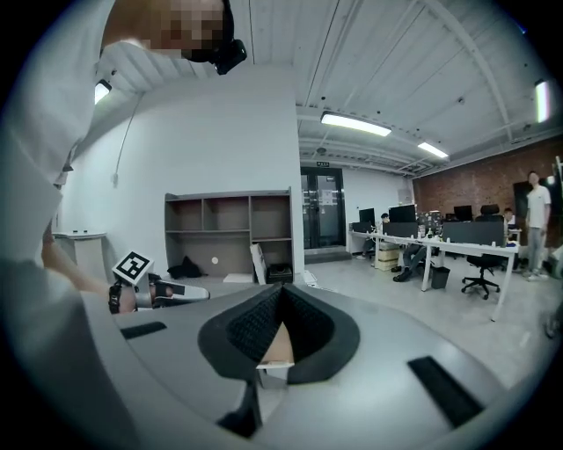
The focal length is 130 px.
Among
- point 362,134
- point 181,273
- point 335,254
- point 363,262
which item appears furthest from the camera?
point 335,254

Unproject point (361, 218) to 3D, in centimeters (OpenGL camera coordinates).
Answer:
(206.8, 5.4, -324.0)

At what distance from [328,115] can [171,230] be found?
2090 mm

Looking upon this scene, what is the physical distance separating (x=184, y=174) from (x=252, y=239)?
0.781 m

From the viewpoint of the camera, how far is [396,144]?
7.858 feet

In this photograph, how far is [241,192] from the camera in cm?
90.7

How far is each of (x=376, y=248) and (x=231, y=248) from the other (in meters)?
2.951

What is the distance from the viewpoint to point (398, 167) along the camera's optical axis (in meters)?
3.463

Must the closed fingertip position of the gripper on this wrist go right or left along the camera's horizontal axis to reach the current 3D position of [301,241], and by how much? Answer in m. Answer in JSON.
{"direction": "right", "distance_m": 0.137}

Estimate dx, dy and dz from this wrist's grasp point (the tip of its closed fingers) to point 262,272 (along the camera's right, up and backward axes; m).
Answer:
(-0.110, -0.243, -0.609)

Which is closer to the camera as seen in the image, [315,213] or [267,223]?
[267,223]

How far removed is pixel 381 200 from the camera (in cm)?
378.3

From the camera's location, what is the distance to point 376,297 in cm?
149.0

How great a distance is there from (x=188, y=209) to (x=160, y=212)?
0.303 m

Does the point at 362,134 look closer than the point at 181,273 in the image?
No

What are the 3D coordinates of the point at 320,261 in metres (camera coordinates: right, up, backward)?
(0.981, -1.079, -3.335)

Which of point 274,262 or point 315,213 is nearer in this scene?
point 274,262

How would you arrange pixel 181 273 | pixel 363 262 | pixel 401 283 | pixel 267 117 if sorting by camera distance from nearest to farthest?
pixel 181 273
pixel 267 117
pixel 401 283
pixel 363 262

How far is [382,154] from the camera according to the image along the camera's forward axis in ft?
9.026

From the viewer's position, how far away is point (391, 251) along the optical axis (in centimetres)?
231.7

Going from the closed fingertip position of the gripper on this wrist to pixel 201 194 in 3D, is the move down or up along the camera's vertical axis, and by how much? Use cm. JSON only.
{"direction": "up", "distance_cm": 24.6}

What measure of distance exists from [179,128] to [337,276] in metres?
3.168

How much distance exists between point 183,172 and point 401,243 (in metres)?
3.073

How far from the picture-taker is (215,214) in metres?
0.902

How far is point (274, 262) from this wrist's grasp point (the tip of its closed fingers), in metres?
0.853

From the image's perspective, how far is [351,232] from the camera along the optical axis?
3580mm

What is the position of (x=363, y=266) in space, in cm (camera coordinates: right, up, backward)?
(186.4, -107.5, -271.7)
